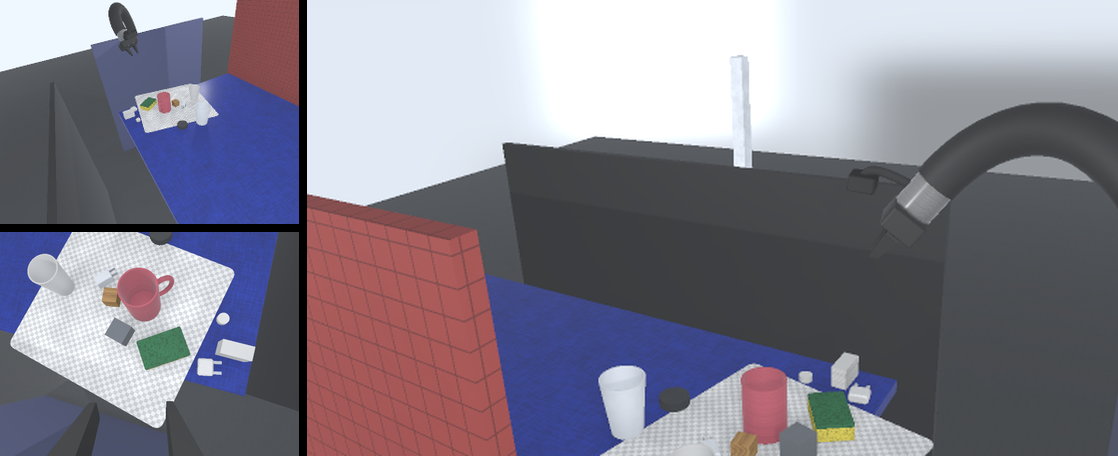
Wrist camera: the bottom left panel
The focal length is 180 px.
- Need to know the nearer one: the spot at (60,390) or the cube at (120,332).
- the cube at (120,332)
- Now find how far the mug at (141,292) is from the plug at (104,278). In cm, please.
- 9.0 centimeters
- Out of the spot at (287,359) and the block at (235,350), which one is the farther away?
- the spot at (287,359)
- Determine whether the cap at (222,319) is positioned at a distance of less than 27 centimeters from the camera.
- no
- What's the camera's distance to the mug at (141,292)? In cm, please.
- 43.6 centimeters
